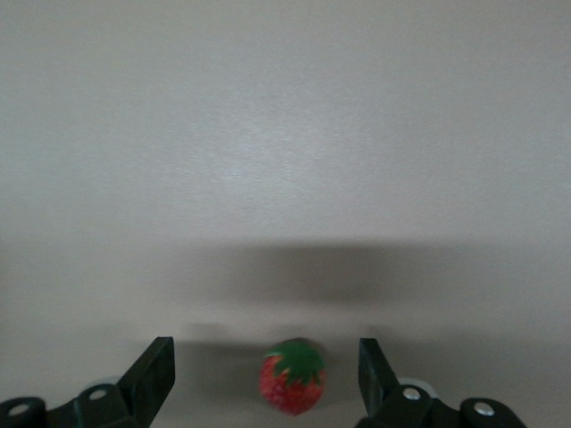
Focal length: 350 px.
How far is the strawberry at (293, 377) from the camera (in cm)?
17.0
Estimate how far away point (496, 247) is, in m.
0.17
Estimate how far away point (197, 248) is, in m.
0.18
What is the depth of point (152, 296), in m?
0.18
